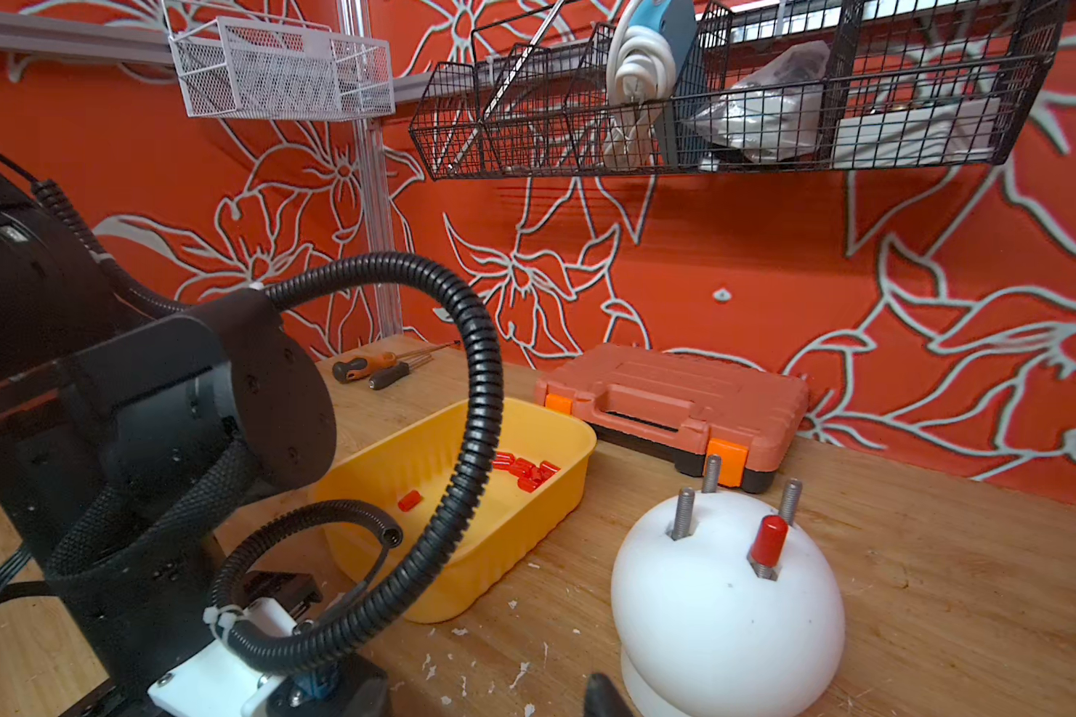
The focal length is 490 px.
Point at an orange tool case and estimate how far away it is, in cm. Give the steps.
Location: (680, 407)
Endpoints: (548, 373), (791, 440)
Apparent size = √((791 − 548)² + (440 − 373)²) = 252 px
Real size ≈ 26.8 cm
Distance = focal length × real size ÷ apparent size = 490 × 26.8 ÷ 252 = 52.1 cm
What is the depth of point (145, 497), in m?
0.172
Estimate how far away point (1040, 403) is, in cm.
46.5
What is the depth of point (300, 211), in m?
0.840
